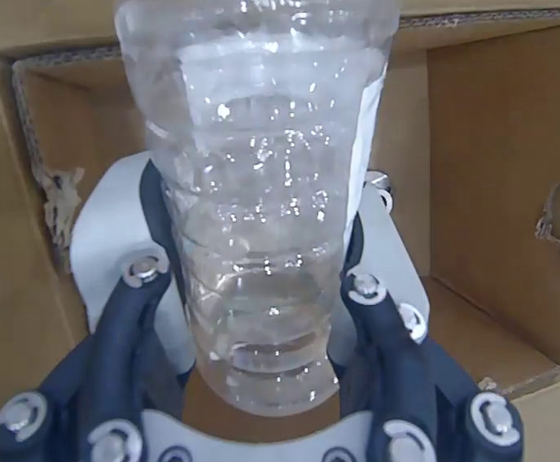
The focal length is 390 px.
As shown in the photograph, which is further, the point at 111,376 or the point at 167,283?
the point at 167,283

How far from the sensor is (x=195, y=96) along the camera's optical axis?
73 mm

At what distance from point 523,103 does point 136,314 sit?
0.270 m

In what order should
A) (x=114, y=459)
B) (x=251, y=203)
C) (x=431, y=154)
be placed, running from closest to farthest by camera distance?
(x=114, y=459), (x=251, y=203), (x=431, y=154)

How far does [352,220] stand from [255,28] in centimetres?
5.7

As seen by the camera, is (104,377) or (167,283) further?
(167,283)

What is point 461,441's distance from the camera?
0.238 feet

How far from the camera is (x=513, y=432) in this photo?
69mm

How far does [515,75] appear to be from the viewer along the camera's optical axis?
248 mm

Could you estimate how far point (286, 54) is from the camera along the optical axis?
71 mm

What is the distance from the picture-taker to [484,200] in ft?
0.981

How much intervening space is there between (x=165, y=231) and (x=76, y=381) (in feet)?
0.136

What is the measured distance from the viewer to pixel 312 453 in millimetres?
62

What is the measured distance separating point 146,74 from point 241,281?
0.054 m

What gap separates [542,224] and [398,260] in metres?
0.211

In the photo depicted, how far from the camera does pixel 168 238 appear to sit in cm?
10.2

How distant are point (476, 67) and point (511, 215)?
4.30 inches

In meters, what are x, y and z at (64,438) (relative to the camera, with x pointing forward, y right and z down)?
(0.070, -0.039, 0.037)

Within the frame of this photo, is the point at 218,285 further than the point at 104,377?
Yes

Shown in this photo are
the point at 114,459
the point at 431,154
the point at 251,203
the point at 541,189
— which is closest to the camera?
the point at 114,459

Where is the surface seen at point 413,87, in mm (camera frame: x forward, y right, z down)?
(316, 111, -119)

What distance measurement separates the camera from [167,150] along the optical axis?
8.3 centimetres

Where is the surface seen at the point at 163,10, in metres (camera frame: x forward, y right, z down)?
(0.066, -0.021, -0.040)
